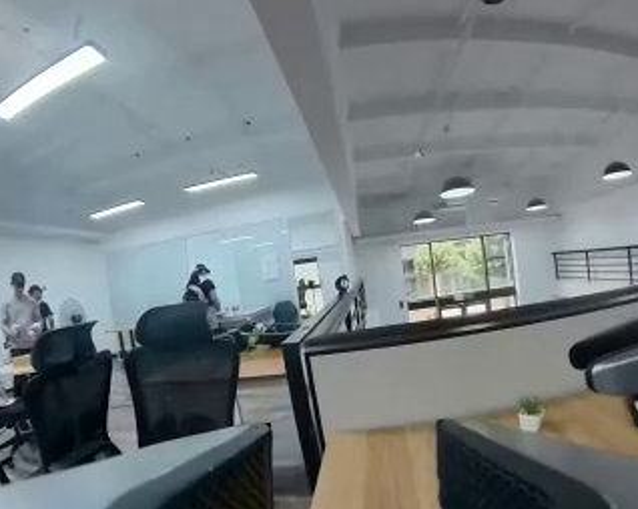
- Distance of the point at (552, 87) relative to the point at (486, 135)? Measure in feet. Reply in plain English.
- Close to 5.4 feet.
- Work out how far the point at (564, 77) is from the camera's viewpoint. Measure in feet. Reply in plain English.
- Around 11.1 feet.
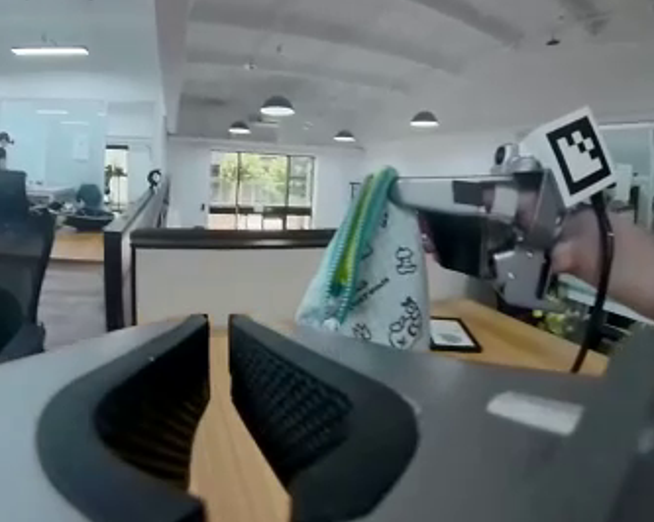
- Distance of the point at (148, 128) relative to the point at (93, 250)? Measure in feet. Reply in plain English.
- Close to 14.8 feet.
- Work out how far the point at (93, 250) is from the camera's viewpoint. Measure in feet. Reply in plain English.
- Around 4.0 feet.
